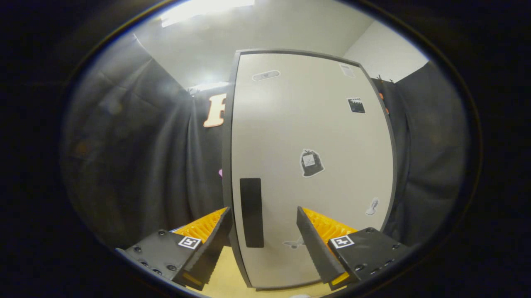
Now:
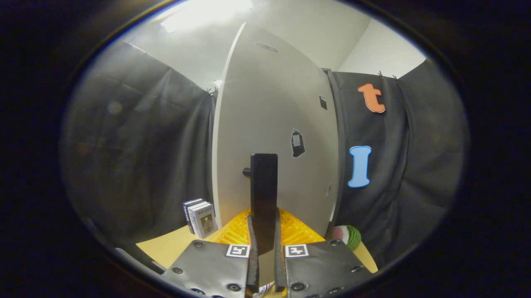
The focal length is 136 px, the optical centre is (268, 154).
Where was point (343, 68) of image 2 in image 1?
hidden
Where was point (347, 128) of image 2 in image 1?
hidden
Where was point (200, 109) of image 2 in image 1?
[178, 112]
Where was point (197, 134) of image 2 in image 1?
[175, 141]
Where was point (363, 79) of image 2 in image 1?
hidden
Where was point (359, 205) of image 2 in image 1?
hidden
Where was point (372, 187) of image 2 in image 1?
hidden
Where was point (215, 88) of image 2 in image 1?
[196, 88]
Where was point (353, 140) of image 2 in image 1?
hidden
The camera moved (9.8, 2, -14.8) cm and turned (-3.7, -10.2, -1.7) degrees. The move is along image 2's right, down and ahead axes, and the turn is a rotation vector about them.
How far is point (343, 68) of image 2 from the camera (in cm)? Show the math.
Same point in image 1: hidden, so can't triangulate
Depth by eye ≈ 142.0 cm
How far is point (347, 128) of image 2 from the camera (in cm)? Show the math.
Same point in image 1: hidden, so can't triangulate
Depth by eye ≈ 73.5 cm
